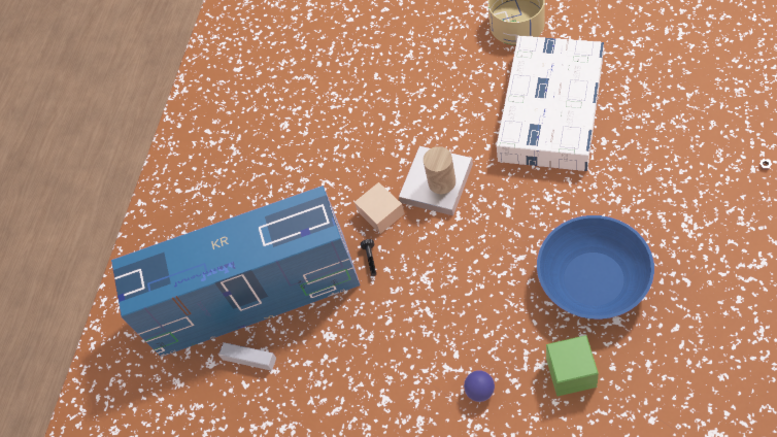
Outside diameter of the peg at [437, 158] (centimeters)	3.0
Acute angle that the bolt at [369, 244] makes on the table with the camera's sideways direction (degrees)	79
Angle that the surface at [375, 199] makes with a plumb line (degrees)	90
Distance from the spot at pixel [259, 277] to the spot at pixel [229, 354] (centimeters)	9.4
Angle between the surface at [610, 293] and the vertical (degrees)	89
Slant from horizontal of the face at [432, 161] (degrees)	0
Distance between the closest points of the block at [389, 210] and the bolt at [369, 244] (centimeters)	1.3
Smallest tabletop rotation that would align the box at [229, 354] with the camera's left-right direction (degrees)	16
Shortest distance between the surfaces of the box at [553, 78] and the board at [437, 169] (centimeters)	2.7
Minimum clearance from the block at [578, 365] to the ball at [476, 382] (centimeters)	5.3
